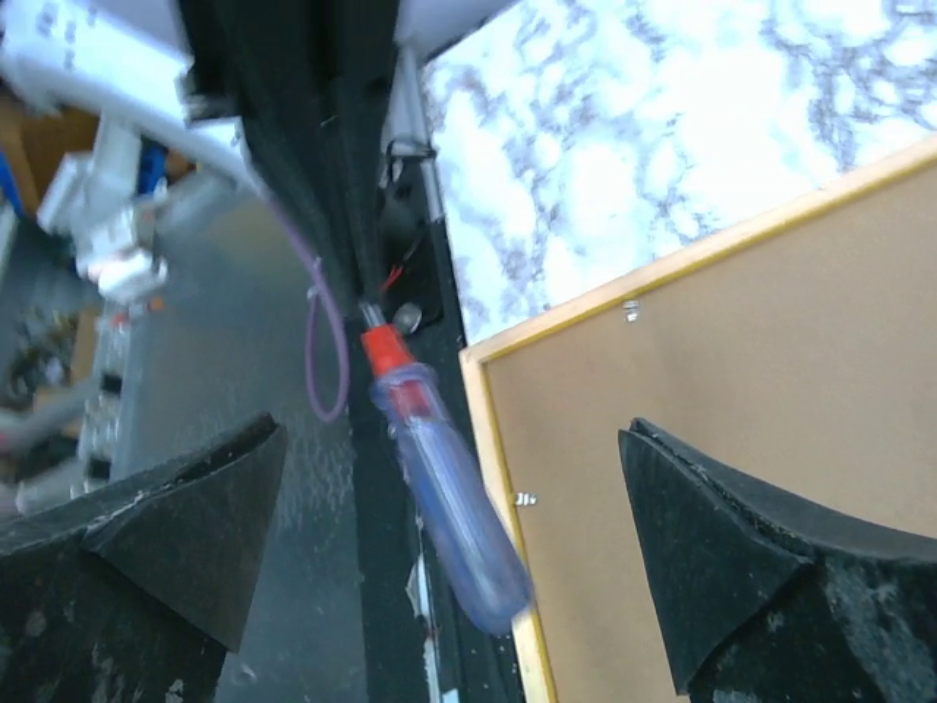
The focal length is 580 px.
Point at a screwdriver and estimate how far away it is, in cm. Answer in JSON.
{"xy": [486, 571], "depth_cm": 14.2}
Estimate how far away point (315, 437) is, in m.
0.54
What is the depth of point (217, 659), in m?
0.11
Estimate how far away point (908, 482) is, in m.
0.29
